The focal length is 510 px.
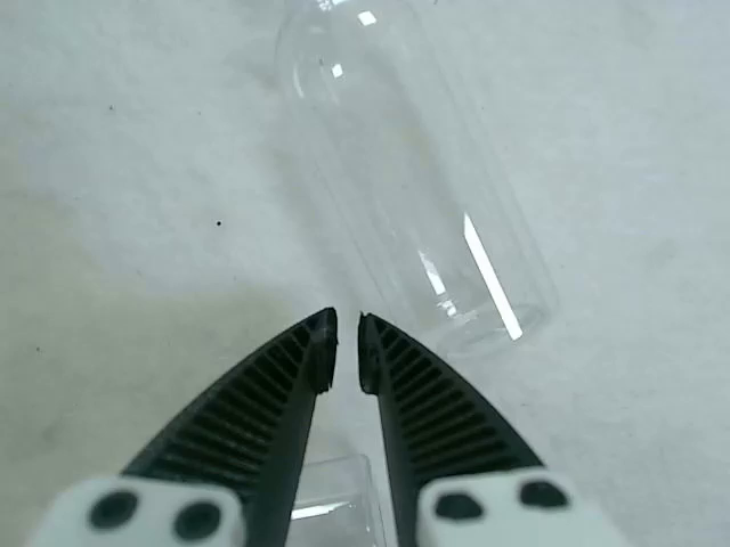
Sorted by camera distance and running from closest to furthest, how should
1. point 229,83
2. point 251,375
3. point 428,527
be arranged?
point 428,527, point 251,375, point 229,83

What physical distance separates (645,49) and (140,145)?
154 mm

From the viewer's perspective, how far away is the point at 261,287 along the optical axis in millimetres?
154

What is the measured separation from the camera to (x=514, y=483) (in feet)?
0.249

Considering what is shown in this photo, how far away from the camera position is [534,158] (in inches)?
6.18

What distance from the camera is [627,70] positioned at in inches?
6.21

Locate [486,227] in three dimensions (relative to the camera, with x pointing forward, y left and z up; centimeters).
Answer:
(15.7, -3.4, 1.4)

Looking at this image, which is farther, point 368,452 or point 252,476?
point 368,452

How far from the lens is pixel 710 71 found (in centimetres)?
16.0

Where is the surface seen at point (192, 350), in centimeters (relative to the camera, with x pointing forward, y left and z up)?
(15.4, 5.5, -2.3)

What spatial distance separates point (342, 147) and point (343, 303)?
4.7 cm

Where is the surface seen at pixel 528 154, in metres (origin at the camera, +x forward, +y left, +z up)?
(0.157, -0.047, 0.036)

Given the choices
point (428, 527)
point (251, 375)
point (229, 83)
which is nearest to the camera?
point (428, 527)

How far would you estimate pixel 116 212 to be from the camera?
149 millimetres

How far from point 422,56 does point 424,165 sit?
3.2 cm

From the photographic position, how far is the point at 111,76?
14.6 cm

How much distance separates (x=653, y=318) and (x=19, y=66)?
204mm

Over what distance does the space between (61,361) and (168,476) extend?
0.093 metres

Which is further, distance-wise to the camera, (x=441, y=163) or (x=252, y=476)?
(x=441, y=163)

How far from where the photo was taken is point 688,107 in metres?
0.160

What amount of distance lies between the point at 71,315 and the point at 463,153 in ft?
0.411

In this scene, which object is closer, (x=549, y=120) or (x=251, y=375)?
(x=251, y=375)

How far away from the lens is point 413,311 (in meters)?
0.158
